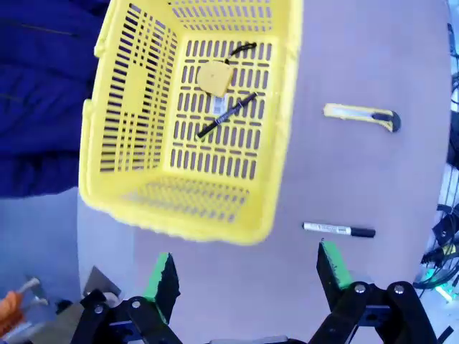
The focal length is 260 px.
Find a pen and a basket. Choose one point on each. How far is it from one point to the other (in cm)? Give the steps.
Pen: pixel (244, 102), depth ≈ 43.1 cm
Basket: pixel (161, 180), depth ≈ 43.4 cm
Difference across the image ≈ 19.5 cm
Depth difference = 43.4 − 43.1 = 0.3 cm
Straight-line distance = √(difference across the image² + depth difference²) = √(19.5² + 0.3²) = 19.5 cm
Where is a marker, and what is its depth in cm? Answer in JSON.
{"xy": [327, 228], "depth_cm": 43.0}
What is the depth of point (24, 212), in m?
1.86
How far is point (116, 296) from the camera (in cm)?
164.5
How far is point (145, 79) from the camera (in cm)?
38.5
